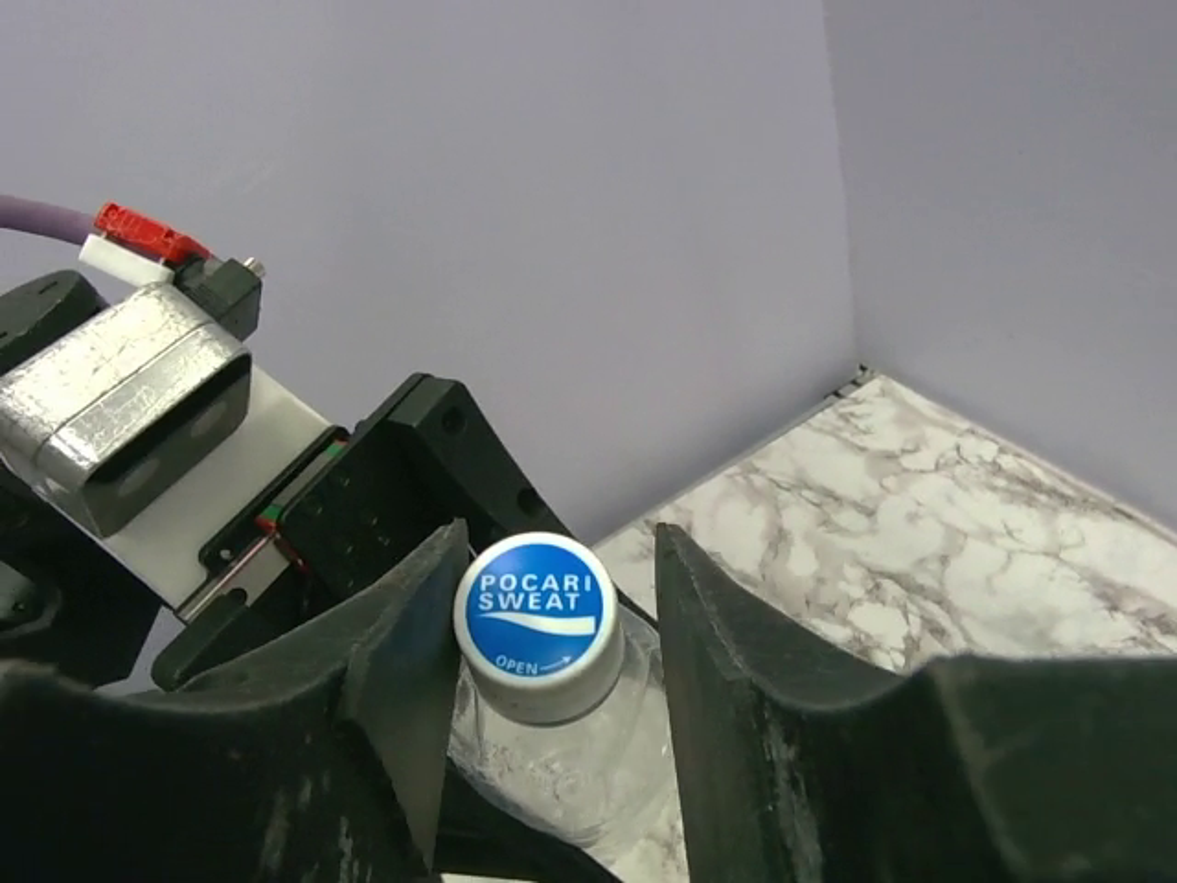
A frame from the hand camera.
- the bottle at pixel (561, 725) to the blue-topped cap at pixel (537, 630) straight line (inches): 1.2
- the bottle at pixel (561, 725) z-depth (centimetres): 14.1
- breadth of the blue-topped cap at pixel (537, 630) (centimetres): 2.7
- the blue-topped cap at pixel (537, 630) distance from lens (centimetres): 12.3
